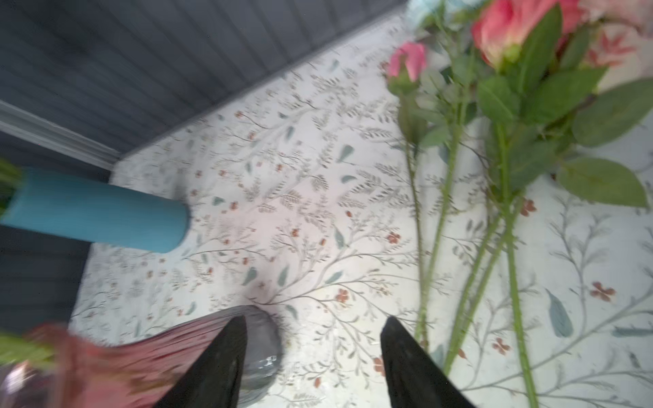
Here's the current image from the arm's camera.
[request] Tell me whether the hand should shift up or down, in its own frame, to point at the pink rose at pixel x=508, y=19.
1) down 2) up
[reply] 2
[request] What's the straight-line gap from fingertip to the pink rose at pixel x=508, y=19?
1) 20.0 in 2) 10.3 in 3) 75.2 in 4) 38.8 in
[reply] 2
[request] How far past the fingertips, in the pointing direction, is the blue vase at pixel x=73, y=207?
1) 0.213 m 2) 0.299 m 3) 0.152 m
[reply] 1
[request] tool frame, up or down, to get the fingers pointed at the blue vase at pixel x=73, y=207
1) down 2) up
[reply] 1
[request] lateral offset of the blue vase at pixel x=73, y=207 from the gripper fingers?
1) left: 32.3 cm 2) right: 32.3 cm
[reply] 1
